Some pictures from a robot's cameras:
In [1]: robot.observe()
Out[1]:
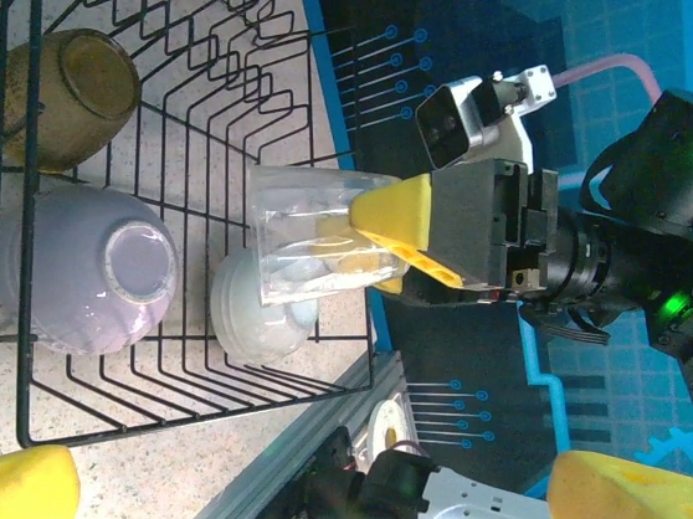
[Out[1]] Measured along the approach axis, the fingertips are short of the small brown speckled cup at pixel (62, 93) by 20.5 cm.
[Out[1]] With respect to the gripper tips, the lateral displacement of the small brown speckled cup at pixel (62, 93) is 13.3 cm to the left.
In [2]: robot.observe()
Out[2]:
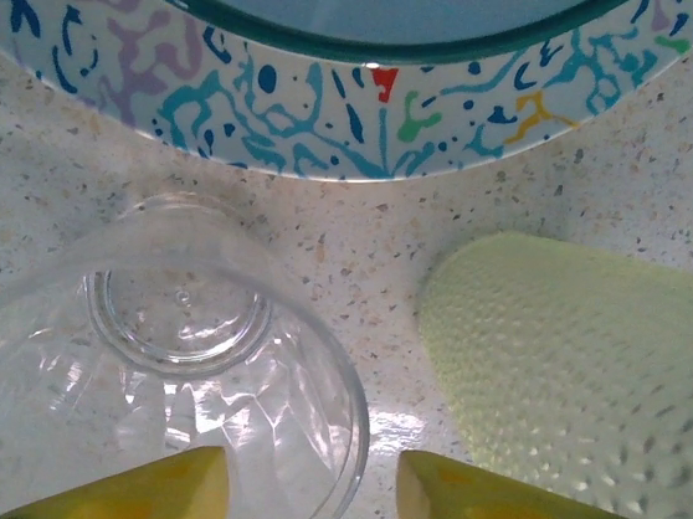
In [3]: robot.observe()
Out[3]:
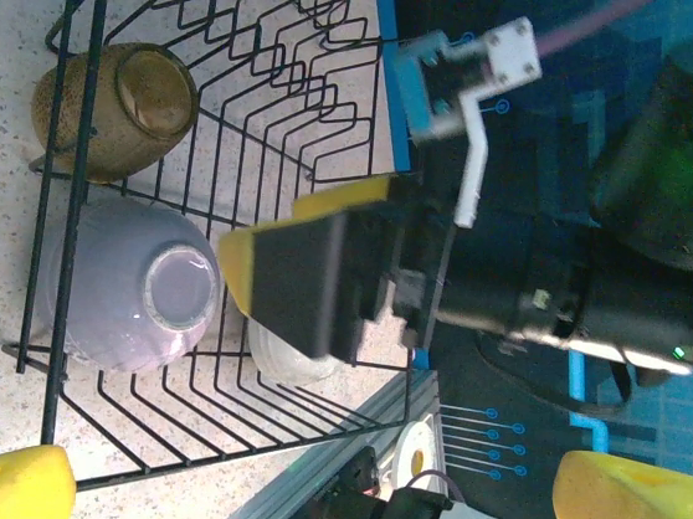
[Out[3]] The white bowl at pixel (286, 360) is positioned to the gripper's left.
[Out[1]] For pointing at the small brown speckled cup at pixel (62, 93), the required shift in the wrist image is up.
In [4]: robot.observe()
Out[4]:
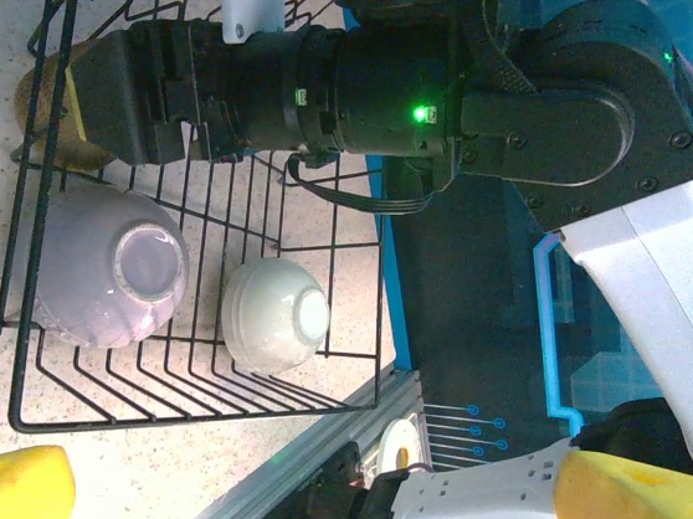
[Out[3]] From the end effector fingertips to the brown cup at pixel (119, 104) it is 21.7 cm.
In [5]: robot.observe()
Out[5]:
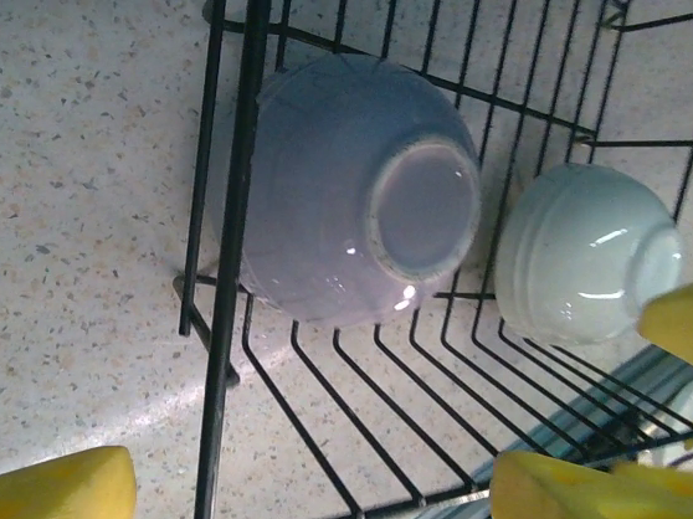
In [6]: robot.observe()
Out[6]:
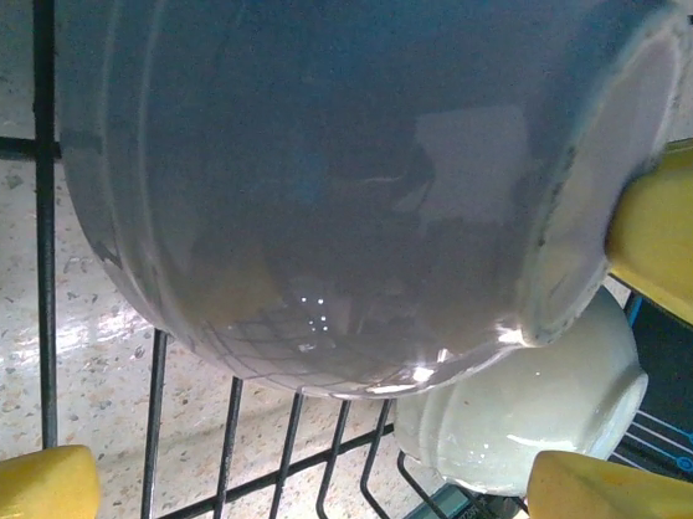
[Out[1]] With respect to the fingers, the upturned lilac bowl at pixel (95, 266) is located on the left.
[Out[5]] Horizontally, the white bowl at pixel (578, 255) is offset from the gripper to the right.
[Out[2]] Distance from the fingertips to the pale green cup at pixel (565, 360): 5.5 cm.
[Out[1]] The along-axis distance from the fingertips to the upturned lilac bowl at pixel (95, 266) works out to 18.2 cm.
